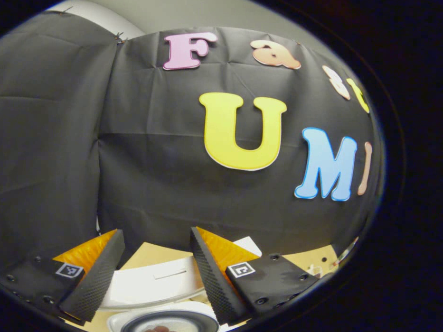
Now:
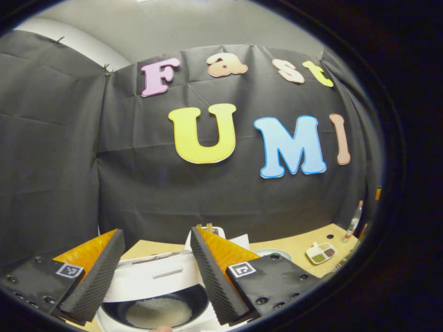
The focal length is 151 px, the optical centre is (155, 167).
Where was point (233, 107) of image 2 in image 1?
[284, 106]
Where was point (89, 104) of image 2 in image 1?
[95, 73]
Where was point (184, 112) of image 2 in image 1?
[222, 98]
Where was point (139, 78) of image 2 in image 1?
[162, 48]
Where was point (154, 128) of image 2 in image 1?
[177, 112]
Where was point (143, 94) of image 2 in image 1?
[166, 67]
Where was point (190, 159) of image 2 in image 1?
[221, 160]
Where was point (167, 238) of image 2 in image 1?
[175, 243]
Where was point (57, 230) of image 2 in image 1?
[51, 229]
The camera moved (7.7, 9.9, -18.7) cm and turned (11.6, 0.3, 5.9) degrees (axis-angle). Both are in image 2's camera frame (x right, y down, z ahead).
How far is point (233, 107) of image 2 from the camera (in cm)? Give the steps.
In image 1: (284, 106)
Lens distortion: too large to triangulate
Depth by eye ≈ 63.8 cm
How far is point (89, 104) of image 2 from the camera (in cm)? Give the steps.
In image 1: (95, 73)
Lens distortion: too large to triangulate
Depth by eye ≈ 87.9 cm
